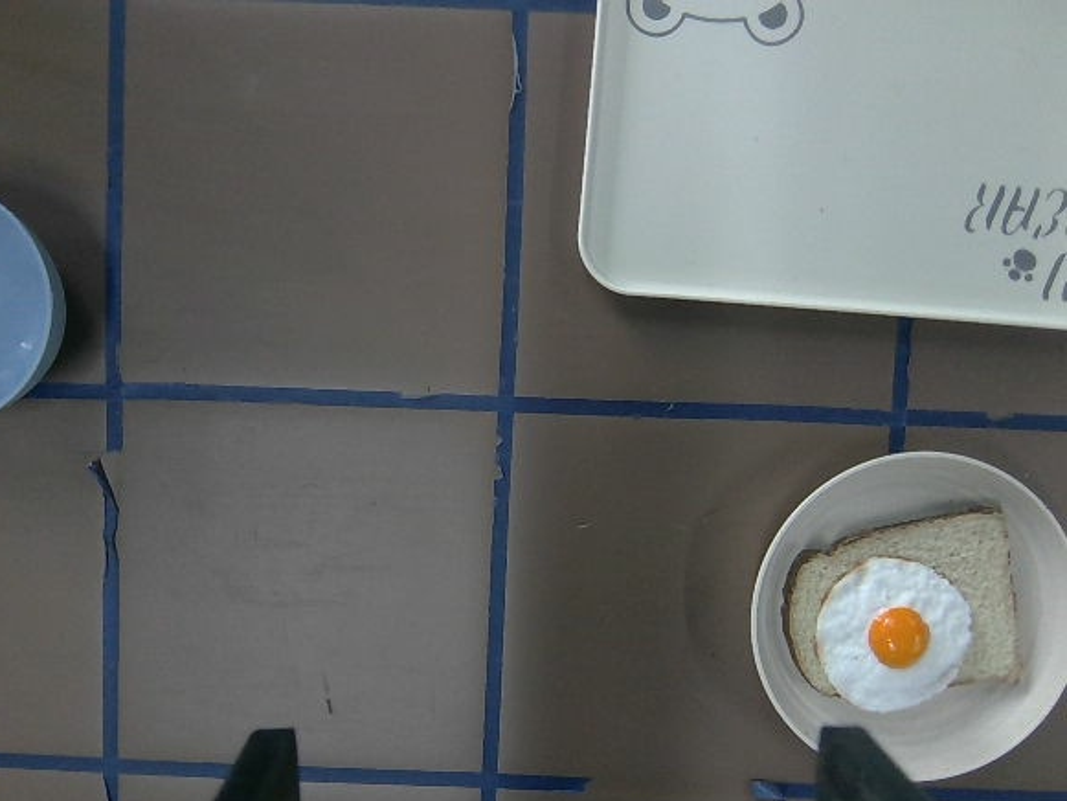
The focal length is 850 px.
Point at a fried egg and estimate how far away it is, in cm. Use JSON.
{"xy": [893, 634], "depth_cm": 49.7}
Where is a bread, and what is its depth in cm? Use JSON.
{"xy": [963, 546], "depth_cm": 50.6}
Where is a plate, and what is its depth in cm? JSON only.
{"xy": [939, 739], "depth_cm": 52.0}
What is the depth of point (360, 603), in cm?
53.0
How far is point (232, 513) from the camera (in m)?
0.526
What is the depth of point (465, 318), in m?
0.517
